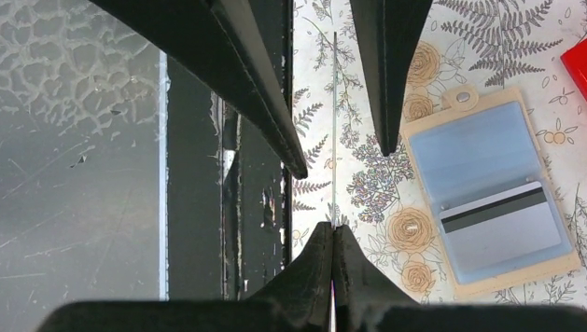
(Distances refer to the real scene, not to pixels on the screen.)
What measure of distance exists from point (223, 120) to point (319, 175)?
10.7cm

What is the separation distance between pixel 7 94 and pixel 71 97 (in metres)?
0.082

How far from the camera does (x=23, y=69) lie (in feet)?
1.540

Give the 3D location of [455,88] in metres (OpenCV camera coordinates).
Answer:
(0.141, -0.068, 0.338)

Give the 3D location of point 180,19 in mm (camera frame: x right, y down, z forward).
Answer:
(-23, -31, 89)

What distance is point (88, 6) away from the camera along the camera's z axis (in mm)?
448

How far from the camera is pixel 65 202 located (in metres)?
0.447

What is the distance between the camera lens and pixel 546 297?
31.3 centimetres

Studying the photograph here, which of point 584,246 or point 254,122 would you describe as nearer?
point 254,122

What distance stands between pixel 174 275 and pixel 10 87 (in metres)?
0.278

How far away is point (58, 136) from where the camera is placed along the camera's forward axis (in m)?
0.452

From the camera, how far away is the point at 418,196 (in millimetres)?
346

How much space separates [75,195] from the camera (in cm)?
44.4

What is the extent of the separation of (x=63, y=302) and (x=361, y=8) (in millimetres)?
461

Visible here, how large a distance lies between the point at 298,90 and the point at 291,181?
0.085 m

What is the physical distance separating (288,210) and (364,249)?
79mm

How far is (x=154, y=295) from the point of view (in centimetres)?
41.2

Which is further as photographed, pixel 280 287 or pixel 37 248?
pixel 37 248

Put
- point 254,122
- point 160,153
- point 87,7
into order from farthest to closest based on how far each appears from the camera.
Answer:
1. point 87,7
2. point 160,153
3. point 254,122

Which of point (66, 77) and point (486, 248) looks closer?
point (486, 248)

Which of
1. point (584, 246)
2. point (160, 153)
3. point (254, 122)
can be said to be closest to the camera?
point (254, 122)

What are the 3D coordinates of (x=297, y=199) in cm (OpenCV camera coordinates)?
(0.4, 3.1, 37.7)

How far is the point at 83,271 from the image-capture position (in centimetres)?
43.8
